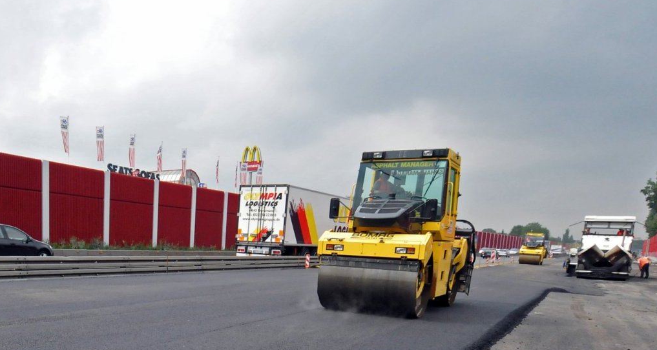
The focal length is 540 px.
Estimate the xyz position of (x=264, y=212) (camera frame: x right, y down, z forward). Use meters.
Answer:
(-2.92, 1.73, 24.33)

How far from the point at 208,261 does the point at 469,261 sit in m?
10.7

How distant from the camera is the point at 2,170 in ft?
71.8

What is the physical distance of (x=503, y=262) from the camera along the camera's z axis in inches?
1770

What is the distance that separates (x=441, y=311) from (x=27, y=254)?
12770 millimetres

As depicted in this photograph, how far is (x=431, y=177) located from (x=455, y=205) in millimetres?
800

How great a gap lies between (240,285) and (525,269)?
23607 millimetres

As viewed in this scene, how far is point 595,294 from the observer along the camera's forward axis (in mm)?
16696

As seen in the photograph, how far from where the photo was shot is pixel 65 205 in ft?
82.2

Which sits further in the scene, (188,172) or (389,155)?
(188,172)

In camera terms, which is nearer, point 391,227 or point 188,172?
point 391,227

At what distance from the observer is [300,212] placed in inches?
998

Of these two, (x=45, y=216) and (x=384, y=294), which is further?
(x=45, y=216)

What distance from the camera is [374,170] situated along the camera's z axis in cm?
1009

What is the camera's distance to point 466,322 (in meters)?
8.95

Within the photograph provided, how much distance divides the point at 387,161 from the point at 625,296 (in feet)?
36.0

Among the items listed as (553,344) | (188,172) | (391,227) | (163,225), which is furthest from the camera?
(188,172)

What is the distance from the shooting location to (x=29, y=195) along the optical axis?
23227 mm

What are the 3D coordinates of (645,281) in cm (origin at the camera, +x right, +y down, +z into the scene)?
(1509, 507, 2611)

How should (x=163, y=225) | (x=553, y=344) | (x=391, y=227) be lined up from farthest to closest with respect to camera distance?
(x=163, y=225) > (x=391, y=227) > (x=553, y=344)

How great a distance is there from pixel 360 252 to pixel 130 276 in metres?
8.84

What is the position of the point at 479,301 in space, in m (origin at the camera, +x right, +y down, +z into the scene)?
(3.48, 2.93, 12.53)

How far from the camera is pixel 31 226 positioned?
23393 millimetres
